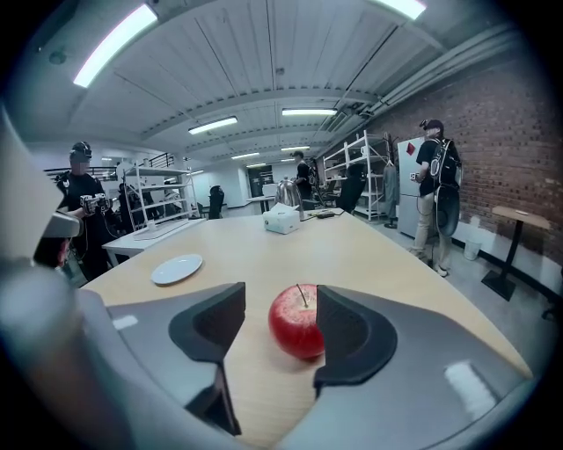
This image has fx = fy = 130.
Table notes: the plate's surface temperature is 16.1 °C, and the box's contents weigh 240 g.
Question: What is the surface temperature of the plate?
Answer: 16.1 °C

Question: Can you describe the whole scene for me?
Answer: A gripper with dark fingertips is positioned around a red apple on a light wooden table, with a white plate and a pale box also on the table. Behind it is a large room with white shelving, a brick wall and long ceiling lights. Several people in dark tops are standing around the room.

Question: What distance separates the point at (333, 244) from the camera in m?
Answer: ~0.38 m

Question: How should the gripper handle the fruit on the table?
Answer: Close on it gently from both sides so it doesn't get bruised.

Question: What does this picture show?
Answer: It shows a gripper reaching for a red apple on a wooden table in a workshop-like room with people in the background.

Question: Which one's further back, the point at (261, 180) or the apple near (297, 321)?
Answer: the point at (261, 180)

